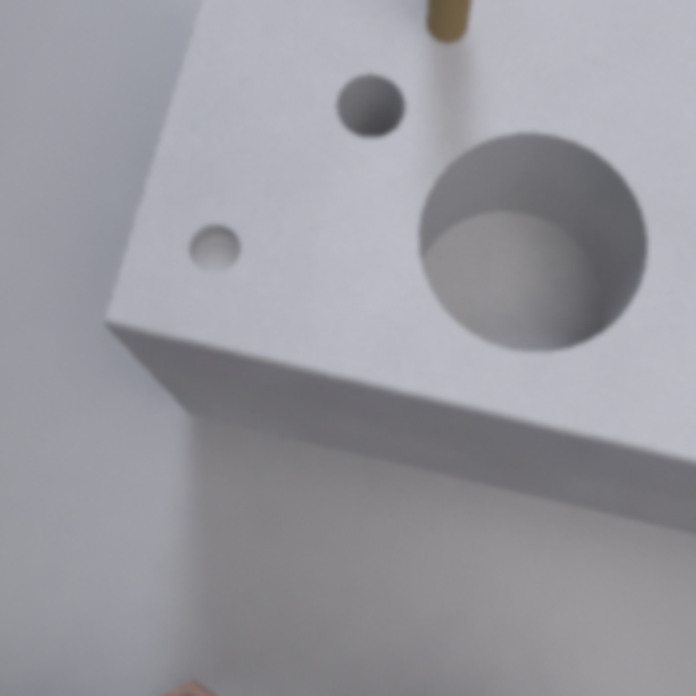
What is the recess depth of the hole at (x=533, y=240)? 2.9 cm
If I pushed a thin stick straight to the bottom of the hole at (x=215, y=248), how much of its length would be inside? 0.4 cm
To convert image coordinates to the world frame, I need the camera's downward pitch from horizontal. 75 degrees
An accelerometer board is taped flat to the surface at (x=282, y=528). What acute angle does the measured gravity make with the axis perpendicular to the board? 0 degrees
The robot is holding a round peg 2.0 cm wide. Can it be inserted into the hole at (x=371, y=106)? No
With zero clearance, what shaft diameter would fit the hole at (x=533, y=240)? 3.3 cm
